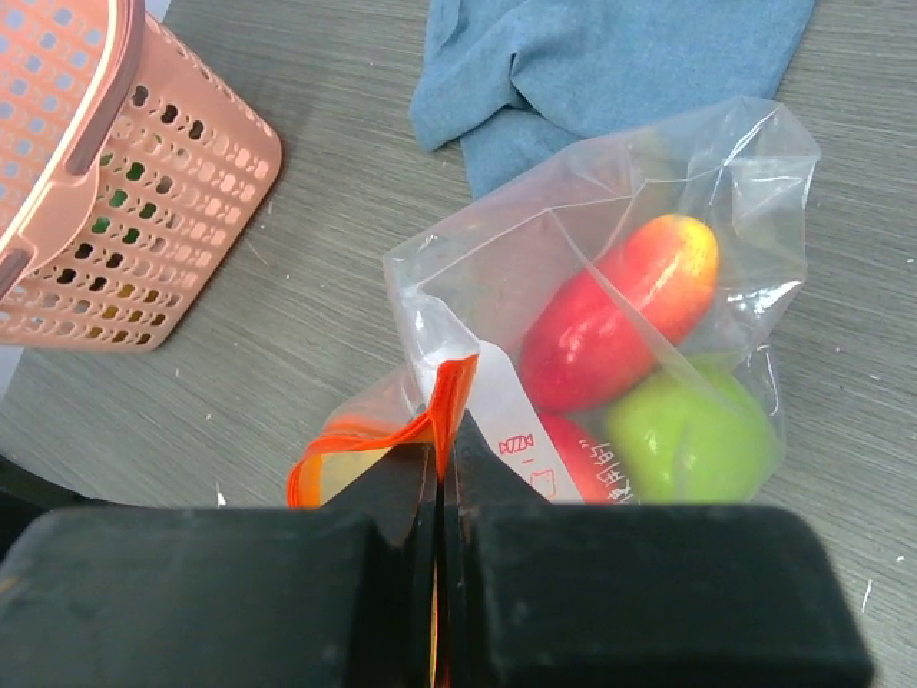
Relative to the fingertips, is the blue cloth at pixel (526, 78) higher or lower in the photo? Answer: higher
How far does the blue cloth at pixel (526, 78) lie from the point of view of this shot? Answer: approximately 34.3 centimetres
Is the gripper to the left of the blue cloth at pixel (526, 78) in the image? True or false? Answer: true
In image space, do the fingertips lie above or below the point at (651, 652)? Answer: above
